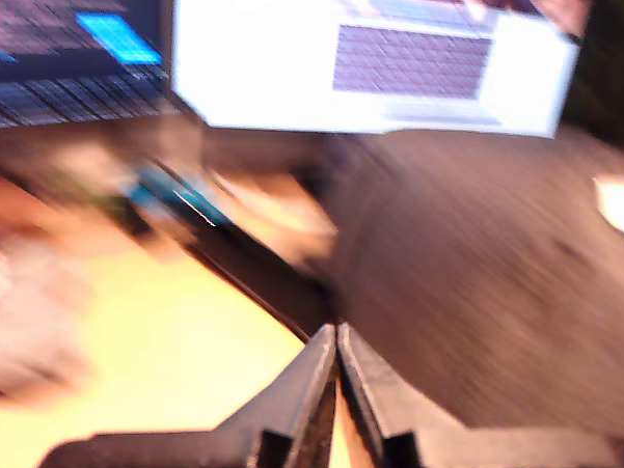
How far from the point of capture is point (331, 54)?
1.937ft

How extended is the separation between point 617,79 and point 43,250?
2.762 feet

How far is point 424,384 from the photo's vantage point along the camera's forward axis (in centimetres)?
34.3

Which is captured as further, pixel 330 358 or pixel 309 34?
pixel 309 34

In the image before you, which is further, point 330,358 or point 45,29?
point 45,29

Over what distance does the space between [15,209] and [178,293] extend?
0.195 m

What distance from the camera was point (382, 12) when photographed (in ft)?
1.931

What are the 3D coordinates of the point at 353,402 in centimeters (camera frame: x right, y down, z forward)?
(0.9, 3.7, 10.2)

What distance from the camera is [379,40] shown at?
60.2 centimetres

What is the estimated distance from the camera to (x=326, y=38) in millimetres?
580

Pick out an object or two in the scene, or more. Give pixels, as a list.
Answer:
- backpack [480,293]

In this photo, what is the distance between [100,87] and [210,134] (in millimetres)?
208

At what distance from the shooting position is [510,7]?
2.101ft

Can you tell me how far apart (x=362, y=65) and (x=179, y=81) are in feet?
0.759

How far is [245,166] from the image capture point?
721mm

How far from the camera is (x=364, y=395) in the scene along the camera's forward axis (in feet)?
0.301

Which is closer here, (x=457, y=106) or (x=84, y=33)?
(x=84, y=33)

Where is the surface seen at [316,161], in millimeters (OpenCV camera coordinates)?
(7, -117, 756)
